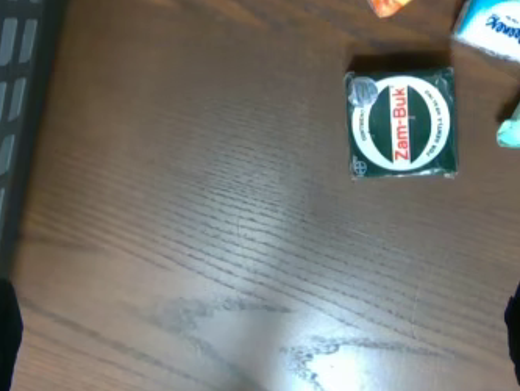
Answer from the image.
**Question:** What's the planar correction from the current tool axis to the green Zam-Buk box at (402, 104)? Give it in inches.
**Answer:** Aligning the claw with the green Zam-Buk box at (402, 104) in the gripper's own frame takes 3.2 inches right and 1.7 inches down.

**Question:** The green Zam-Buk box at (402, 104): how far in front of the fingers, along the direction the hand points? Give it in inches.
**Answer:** 7.8 inches in the pointing direction.

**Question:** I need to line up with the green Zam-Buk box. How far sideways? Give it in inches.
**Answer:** 3.2 inches right to line up with the green Zam-Buk box.

